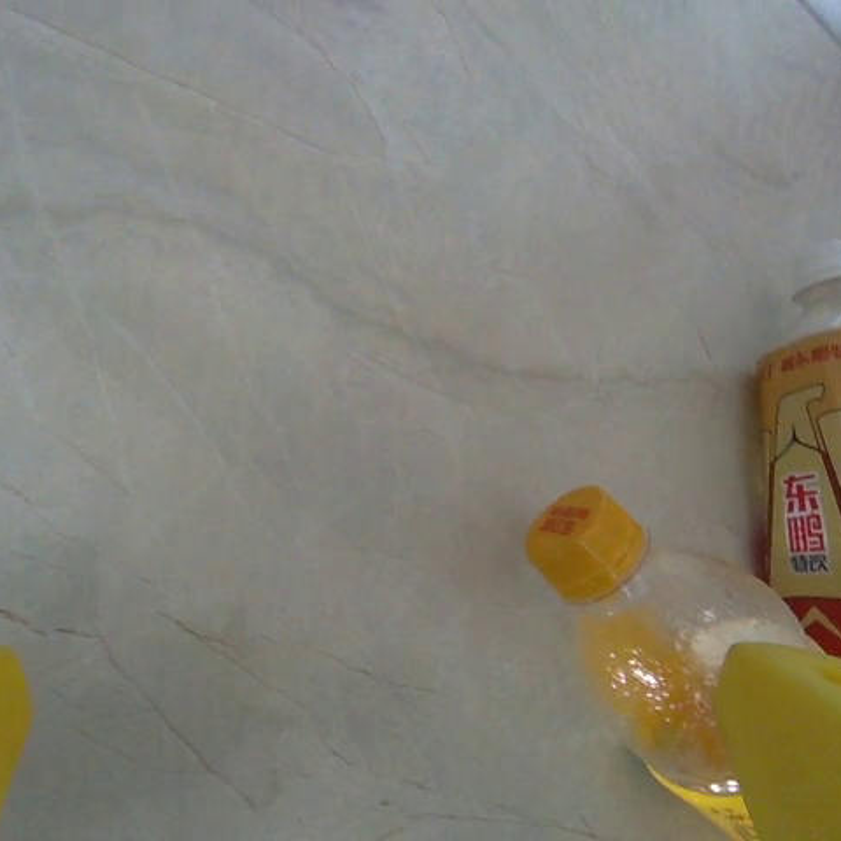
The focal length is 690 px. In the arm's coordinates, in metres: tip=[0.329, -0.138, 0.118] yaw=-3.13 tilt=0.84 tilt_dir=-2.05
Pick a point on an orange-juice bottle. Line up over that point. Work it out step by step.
Orange-juice bottle: at (661, 617)
Where the gripper would land: (188, 648)
Offset right in the image ≈ 0.120 m
Offset up in the image ≈ 0.007 m
Image right, in the arm's axes = (cos(yaw), sin(yaw)) = (cos(-3.13), sin(-3.13)) = (-1.000, -0.012)
Image up, in the arm's axes = (-sin(yaw), cos(yaw)) = (0.012, -1.000)
Move = offset right * image right + offset up * image up = 0.120 * (-1.000, -0.012) + 0.007 * (0.012, -1.000) = (-0.120, -0.008) m
Target = tip + move = (0.329, -0.138) + (-0.120, -0.008) = (0.209, -0.146) m
Distance to move = sqrt((-0.120)^2 + (-0.008)^2) = 0.120 m
Lined up before the move (within 0.02 m)? 0.120 >= 0.02, so no
